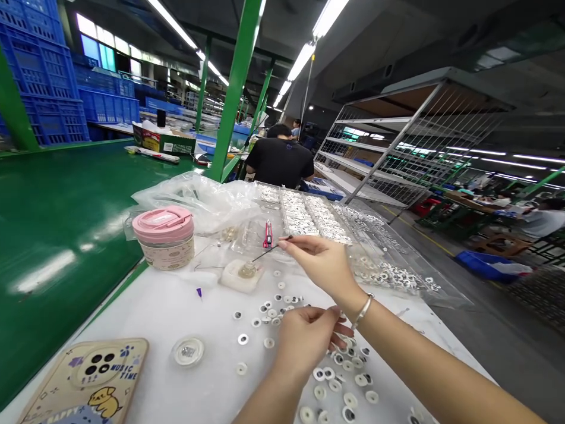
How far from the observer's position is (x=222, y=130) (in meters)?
0.604

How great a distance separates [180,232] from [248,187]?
27.6cm

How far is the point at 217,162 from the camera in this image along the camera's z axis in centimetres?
68.2

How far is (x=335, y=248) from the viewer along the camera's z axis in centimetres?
24.8

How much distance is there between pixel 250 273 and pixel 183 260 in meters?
0.125

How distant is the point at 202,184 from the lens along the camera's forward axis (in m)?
0.465

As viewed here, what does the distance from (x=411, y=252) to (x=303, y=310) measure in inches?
24.46

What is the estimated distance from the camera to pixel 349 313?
22.2 cm

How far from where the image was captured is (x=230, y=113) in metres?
0.578

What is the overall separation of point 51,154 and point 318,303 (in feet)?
4.294

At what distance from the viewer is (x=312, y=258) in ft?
0.796

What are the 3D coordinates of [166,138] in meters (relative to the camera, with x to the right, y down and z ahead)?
(-0.627, -0.521, 0.966)

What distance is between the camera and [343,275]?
0.755 ft

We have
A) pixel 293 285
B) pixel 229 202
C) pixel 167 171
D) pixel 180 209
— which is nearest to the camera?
pixel 180 209

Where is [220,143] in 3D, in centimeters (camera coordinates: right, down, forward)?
(-21.5, -31.3, 63.4)

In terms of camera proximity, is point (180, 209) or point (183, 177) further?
point (183, 177)

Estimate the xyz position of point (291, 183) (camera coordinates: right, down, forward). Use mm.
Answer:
(60, -273, 1347)

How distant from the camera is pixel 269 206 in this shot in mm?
623

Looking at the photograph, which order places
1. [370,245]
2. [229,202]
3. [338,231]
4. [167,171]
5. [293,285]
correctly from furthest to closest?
[167,171] → [370,245] → [338,231] → [229,202] → [293,285]

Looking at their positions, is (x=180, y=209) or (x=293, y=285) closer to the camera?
(x=180, y=209)

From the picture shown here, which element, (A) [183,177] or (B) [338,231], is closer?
(A) [183,177]

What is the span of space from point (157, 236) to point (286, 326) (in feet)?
0.789

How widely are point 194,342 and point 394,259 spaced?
2.029ft
